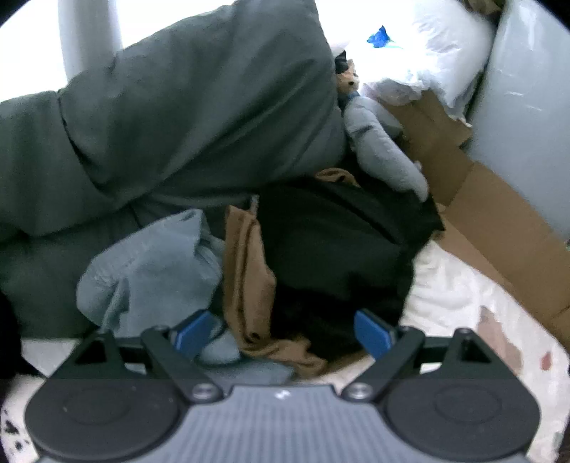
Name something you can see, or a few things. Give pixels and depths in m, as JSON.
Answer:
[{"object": "pale blue-grey garment", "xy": [150, 264], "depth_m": 0.292}, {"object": "brown garment", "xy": [246, 264], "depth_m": 0.325}, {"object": "black garment", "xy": [331, 242], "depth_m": 0.381}, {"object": "large dark grey pillow", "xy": [178, 118], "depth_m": 0.316}, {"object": "grey neck pillow", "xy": [385, 150], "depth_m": 0.384}]

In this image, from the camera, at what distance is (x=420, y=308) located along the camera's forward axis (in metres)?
0.501

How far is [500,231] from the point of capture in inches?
20.95

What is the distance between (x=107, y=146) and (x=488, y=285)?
876 millimetres

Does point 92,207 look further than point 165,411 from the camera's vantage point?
Yes

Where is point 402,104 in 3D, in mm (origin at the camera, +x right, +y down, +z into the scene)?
(307, -371, 556)

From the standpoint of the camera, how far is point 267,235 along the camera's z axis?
40.9 cm

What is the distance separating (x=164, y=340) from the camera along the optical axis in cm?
8.6

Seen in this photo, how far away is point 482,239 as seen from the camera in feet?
1.927

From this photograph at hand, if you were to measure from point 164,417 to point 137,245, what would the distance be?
314mm

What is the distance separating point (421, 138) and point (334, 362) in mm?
592

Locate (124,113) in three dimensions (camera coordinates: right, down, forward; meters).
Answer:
(-0.206, -0.174, 0.261)

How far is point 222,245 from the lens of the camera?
0.341 metres

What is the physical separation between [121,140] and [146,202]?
0.109 metres

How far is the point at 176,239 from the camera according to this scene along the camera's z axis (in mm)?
305

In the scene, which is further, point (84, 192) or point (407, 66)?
point (407, 66)

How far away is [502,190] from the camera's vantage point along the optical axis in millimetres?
492
